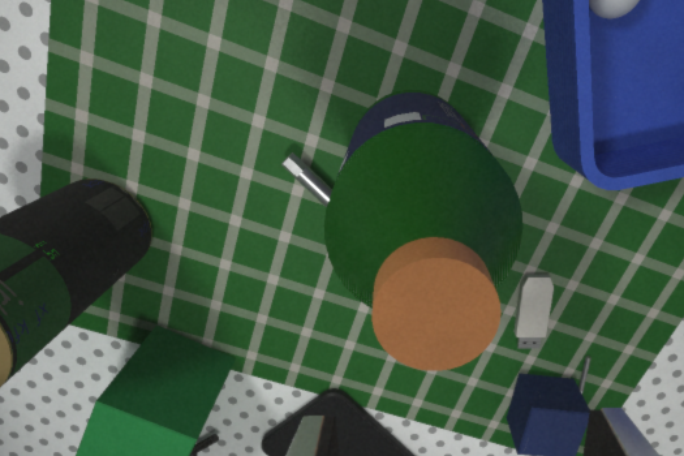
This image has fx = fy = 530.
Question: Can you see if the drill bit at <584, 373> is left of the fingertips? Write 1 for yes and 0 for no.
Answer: 0

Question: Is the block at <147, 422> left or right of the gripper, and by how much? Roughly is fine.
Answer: Left: 143 millimetres.

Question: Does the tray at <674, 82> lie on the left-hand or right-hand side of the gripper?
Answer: Right.

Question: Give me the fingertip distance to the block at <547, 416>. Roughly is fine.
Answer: ~229 millimetres.

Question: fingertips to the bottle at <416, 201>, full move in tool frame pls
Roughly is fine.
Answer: Left: 9 millimetres, up: 38 millimetres, forward: 52 millimetres.

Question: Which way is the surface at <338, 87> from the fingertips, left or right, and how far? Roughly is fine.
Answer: Left: 45 millimetres.

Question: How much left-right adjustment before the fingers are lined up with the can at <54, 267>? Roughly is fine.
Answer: Left: 156 millimetres.

